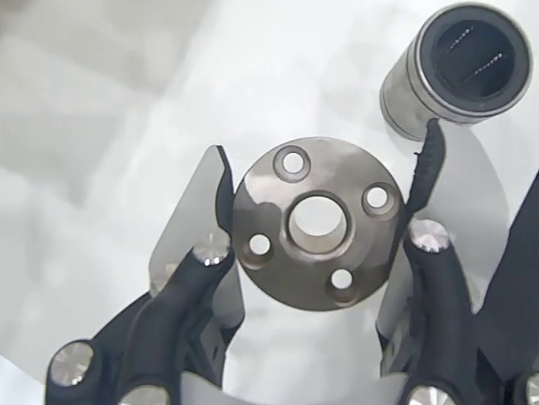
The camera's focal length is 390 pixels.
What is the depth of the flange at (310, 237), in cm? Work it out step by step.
Physical span ≈ 5.1 cm
Edge pixels: (286, 304), (345, 142)
Span in the image = √((345 - 286)² + (304 - 142)²) = 172 px
Distance = focal length · physical span / span in the image = 390 · 5.1 / 172 = 11.6 cm
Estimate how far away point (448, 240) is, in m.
0.09
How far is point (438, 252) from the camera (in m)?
0.08
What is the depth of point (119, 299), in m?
0.22
